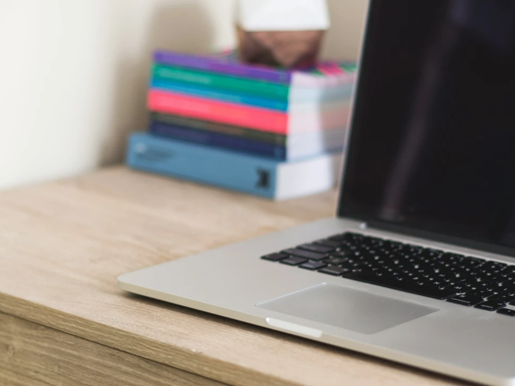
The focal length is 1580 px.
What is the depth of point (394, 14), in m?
1.189
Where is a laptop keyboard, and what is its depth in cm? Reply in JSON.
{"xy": [455, 277], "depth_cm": 106.1}
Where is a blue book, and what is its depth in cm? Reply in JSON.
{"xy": [233, 167], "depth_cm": 131.8}
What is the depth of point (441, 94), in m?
1.163
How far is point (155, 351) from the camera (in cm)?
98.1
